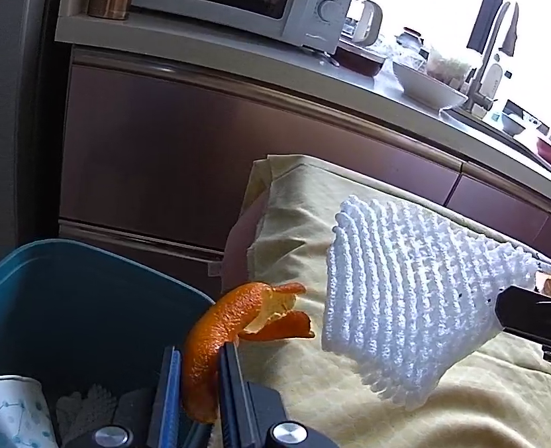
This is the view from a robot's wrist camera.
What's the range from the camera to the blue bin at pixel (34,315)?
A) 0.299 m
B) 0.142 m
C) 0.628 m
A
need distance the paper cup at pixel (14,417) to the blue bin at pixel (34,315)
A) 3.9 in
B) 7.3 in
A
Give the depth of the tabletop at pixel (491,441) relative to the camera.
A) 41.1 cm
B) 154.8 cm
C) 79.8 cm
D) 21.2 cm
D
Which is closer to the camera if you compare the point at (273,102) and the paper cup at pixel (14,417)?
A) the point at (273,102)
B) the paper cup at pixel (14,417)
B
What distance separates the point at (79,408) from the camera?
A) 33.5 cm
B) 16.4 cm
A
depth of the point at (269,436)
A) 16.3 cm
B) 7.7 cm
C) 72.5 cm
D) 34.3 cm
B
